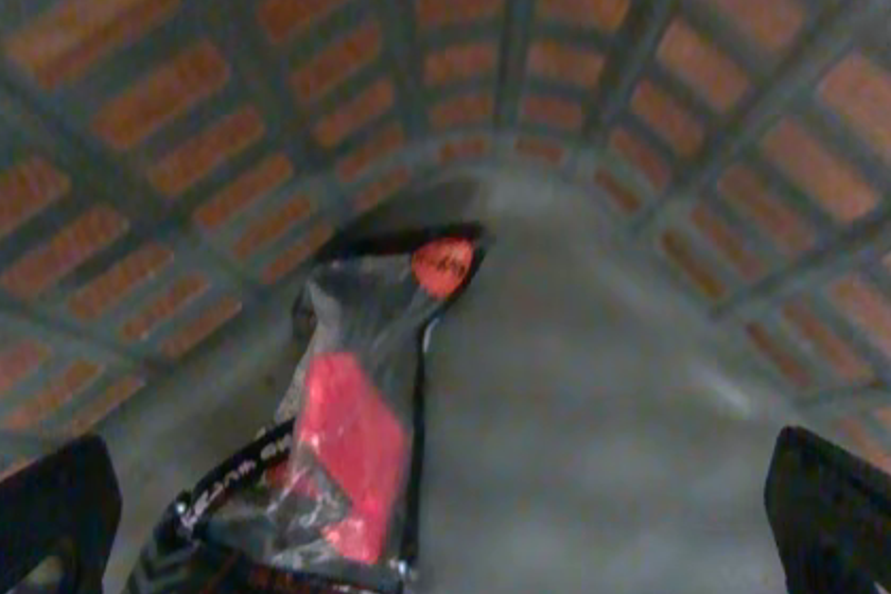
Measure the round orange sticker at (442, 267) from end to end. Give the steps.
Real span ≈ 1.7 cm
Edge pixels: (442, 238), (442, 298)
Apparent span = 298 − 238 = 60 px
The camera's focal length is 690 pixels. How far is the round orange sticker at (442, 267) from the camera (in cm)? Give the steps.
Depth = focal length × real span / apparent span = 690 × 1.7 / 60 = 19.6 cm
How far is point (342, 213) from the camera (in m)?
0.208
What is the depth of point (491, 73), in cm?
18.4
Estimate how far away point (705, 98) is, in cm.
15.4
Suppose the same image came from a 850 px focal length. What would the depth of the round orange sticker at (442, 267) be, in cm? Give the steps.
Depth = focal length × real span / apparent span = 850 × 1.7 / 60 = 24.1 cm
